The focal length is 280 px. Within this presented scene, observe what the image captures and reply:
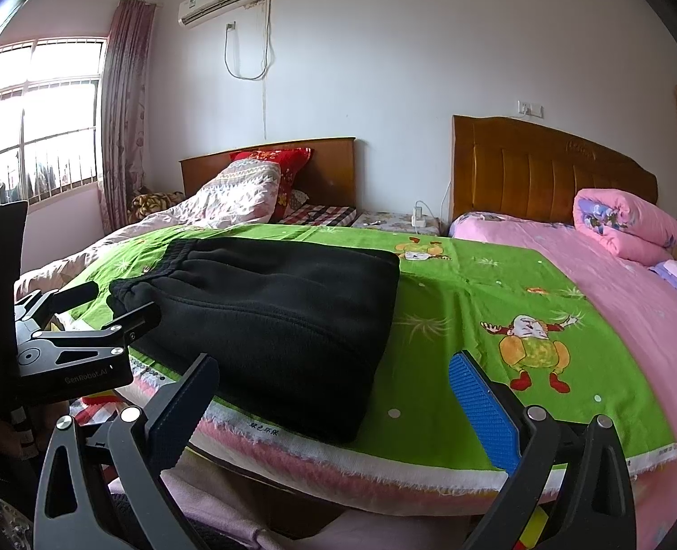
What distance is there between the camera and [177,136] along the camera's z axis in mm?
1881

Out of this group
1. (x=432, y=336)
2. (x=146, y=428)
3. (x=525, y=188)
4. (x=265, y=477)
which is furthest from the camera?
(x=525, y=188)

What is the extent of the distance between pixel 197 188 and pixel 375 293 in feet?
7.296

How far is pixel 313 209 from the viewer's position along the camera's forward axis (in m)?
1.705

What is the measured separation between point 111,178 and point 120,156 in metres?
0.203

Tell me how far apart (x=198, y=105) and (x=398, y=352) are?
238.9 centimetres

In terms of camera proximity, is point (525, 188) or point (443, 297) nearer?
point (443, 297)

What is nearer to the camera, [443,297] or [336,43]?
[443,297]

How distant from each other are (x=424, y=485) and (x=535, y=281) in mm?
418

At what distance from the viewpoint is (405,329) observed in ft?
0.957

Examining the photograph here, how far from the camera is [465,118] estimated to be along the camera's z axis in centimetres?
131.6

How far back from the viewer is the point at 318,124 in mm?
1630

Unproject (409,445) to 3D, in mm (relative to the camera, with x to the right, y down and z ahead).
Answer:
(50, 119, 163)

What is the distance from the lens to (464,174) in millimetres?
1413

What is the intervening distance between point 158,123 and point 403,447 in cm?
282.3

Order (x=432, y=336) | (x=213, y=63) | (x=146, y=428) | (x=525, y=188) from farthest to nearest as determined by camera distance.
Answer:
(x=213, y=63) → (x=525, y=188) → (x=432, y=336) → (x=146, y=428)

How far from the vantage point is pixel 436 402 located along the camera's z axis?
19.8 cm

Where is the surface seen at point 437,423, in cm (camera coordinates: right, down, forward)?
(7.5, 11.2, 17.8)

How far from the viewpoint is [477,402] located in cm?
8.6

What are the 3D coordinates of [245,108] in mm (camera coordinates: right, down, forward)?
(-680, -1225, 1685)

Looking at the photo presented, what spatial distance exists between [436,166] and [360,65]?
0.825 metres

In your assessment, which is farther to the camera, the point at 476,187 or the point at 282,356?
the point at 476,187

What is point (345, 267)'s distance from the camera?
0.315 metres
